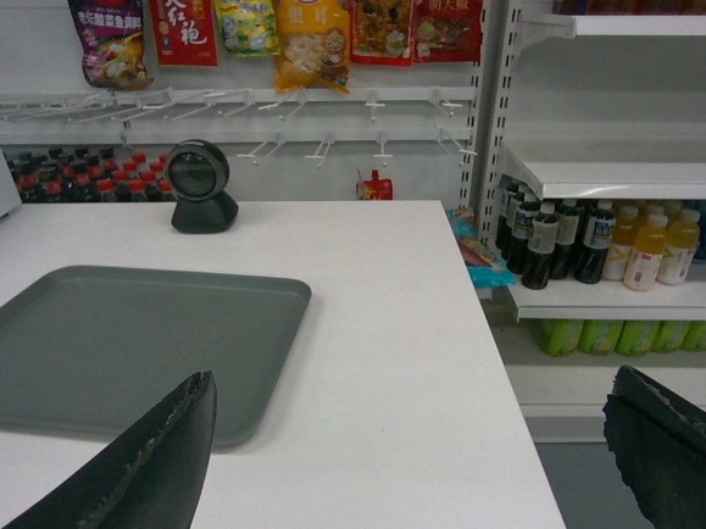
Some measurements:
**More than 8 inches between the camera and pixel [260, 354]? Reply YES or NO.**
YES

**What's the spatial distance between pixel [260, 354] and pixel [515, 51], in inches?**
It comes to 39.5 inches.

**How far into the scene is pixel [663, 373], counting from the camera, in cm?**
127.5 centimetres from the camera.

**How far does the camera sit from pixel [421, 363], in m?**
Approximately 0.487 metres.

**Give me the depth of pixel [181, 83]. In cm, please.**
Depth: 118.1 centimetres.

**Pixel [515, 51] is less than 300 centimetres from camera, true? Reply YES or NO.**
YES

